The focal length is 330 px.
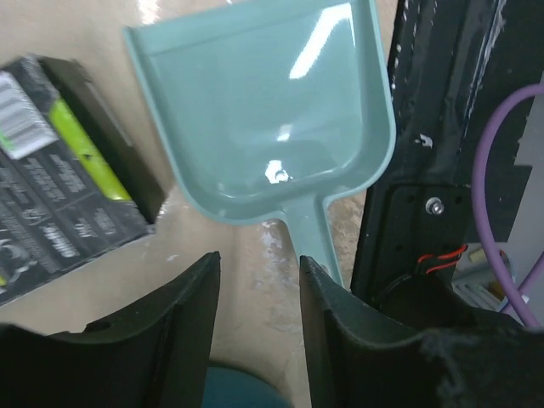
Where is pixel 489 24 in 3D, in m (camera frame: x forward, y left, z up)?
(0.214, -0.138, 0.119)

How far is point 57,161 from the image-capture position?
0.16 m

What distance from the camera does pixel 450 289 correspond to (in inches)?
9.50

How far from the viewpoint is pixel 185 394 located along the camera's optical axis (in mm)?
90

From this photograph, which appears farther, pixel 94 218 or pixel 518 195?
pixel 518 195

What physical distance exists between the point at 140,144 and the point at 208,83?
58mm

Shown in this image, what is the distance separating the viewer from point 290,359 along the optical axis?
29.6cm

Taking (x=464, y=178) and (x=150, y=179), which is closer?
(x=150, y=179)

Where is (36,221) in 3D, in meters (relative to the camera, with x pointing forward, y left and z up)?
(0.165, 0.121, -0.007)

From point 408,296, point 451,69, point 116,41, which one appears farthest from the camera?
point 408,296

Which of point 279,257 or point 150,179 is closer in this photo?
point 150,179

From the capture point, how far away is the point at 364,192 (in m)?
0.25

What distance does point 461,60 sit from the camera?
8.69 inches

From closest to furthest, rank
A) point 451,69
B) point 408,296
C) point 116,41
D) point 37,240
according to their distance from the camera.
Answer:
point 37,240 < point 116,41 < point 451,69 < point 408,296

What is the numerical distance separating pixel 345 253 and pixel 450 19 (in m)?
0.18

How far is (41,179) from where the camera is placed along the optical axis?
15.8 centimetres

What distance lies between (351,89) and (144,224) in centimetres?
15.5

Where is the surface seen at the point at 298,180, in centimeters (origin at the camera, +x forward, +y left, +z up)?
(23.5, -1.5, 1.8)

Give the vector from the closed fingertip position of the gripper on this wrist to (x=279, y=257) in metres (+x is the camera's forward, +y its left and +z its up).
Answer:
(0.109, -0.010, -0.015)

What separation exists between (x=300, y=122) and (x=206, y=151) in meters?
0.07

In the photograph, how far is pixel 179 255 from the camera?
9.57 inches

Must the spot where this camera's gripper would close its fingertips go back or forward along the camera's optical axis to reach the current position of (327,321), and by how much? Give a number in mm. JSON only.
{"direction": "back", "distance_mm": 71}

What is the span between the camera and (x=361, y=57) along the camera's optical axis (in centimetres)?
21.4

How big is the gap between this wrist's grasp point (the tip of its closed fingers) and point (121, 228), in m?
0.08

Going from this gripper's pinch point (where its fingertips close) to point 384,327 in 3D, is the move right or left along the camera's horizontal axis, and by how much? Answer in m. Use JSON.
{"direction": "right", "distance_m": 0.032}

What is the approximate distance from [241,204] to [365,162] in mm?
89

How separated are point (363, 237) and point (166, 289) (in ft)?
0.62
